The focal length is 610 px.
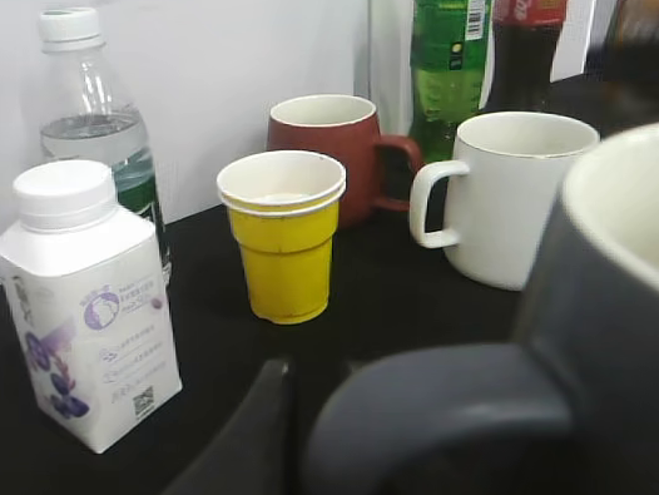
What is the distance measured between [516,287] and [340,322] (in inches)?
4.33

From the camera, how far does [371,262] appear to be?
1.347ft

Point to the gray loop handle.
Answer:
(439,399)

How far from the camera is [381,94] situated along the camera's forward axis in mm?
598

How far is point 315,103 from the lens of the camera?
475 millimetres

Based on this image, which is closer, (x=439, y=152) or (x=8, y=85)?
(x=8, y=85)

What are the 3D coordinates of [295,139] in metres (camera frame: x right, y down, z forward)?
(-0.024, -0.074, 0.421)

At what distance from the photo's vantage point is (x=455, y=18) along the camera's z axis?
1.556 ft

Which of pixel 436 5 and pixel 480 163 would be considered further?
pixel 436 5

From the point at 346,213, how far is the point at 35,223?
23.9 cm

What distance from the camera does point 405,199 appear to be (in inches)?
19.18

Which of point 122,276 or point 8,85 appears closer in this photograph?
point 122,276

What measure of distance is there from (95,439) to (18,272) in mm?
81

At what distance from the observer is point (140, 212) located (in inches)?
13.82

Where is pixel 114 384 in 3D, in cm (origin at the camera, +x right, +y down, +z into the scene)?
(-9.4, 6.0, 26.7)

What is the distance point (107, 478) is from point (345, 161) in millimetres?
253

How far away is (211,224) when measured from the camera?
0.467 m

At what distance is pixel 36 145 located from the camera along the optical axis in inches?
15.39
